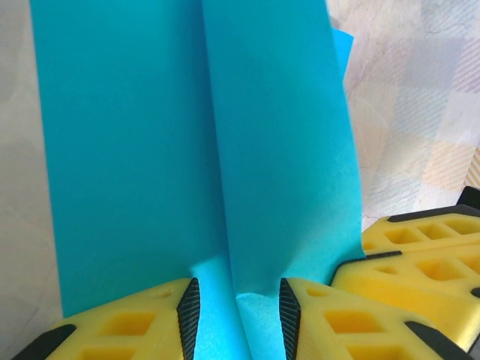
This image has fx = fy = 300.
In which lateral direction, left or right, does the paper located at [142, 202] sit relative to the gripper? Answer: left
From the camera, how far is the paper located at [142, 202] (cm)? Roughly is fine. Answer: 7
